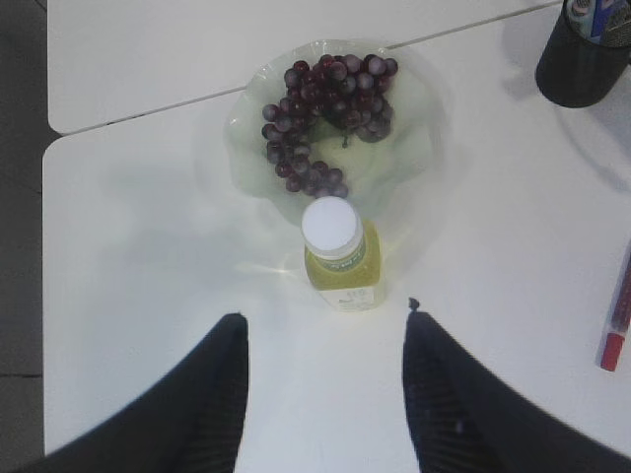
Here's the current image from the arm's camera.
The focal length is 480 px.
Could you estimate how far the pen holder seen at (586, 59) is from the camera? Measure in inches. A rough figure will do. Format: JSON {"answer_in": 18}
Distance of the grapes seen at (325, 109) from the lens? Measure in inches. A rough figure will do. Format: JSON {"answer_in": 20}
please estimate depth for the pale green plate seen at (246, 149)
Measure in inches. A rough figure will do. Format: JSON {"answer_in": 21}
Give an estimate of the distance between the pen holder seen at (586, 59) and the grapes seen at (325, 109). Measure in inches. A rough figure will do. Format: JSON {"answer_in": 10}
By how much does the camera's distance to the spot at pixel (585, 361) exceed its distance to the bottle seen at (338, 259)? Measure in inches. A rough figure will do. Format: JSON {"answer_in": 5}
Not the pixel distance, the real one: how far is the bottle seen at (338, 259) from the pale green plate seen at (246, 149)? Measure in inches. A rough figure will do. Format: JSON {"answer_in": 10}
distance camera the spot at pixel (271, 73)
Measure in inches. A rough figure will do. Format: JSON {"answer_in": 22}
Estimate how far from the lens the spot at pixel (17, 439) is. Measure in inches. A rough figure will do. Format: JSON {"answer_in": 37}
